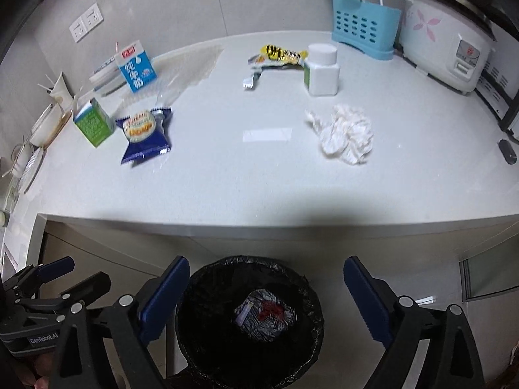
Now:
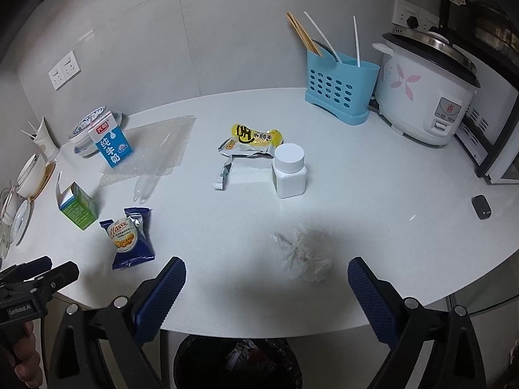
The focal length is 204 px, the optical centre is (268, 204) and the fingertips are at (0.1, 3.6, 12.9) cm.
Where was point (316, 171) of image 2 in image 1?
[346, 82]
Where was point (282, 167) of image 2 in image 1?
[316, 58]
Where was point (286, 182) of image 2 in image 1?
[320, 75]
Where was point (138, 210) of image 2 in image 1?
[160, 110]
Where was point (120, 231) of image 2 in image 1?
[137, 121]
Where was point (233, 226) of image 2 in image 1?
[263, 114]
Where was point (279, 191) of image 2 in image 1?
[312, 86]
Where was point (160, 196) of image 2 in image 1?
[184, 101]
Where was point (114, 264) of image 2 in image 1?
[125, 157]
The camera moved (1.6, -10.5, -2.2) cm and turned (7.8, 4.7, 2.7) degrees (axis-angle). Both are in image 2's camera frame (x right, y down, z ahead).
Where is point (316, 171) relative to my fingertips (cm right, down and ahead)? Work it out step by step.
Same point in image 1: (346, 82)
Lens distortion: too large to triangulate
Estimated depth ≈ 31.3 cm
Right of the camera ≈ 7.5 cm
Down from the camera ≈ -5.2 cm
Offset = (right, down, depth) - fingertips = (7.5, -5.2, 31.3) - (0.1, 3.6, 12.9) = (7.4, -8.8, 18.4) cm
If I closed now, would that point be between the fingertips? no
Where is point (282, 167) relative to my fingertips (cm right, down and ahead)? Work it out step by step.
Same point in image 1: (316, 58)
Lens distortion: too large to triangulate
Estimated depth ≈ 24.2 cm
Right of the camera = (x - centre x) * depth / focal length = (282 - 268) * 24.2 / 204 = 1.7 cm
Down from the camera = (y - centre y) * depth / focal length = (167 - 204) * 24.2 / 204 = -4.4 cm
Offset = (right, down, depth) - fingertips = (1.7, -4.4, 24.2) - (0.1, 3.6, 12.9) = (1.6, -8.0, 11.3) cm
If I closed now, would that point be between the fingertips? no
